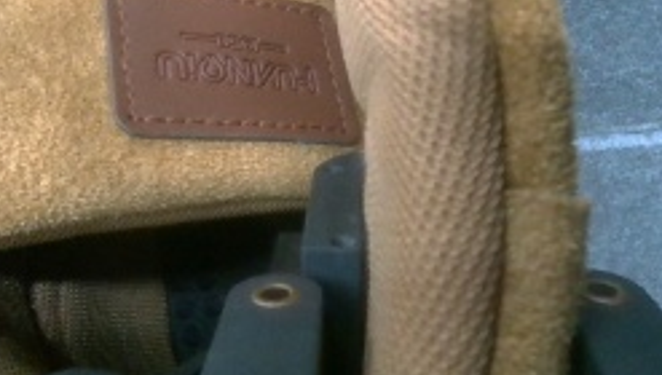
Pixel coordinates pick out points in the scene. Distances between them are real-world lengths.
<question>How far do you reckon the point at column 548, row 151 is from the point at column 467, row 196?</question>
<answer>1.0 cm.</answer>
<question>Tell me how far into the scene the point at column 628, row 365 sits, measured from the camera.</question>
<answer>6.4 cm.</answer>
<question>How far apart are the point at column 387, row 320 and the point at column 628, row 365 in real space, point to point?</question>
<answer>2.7 cm.</answer>
<question>Estimate depth: the point at column 475, row 346.</question>
<answer>6.3 cm.</answer>
<question>What's the camera depth reading for the point at column 467, row 196?</question>
<answer>6.1 cm.</answer>
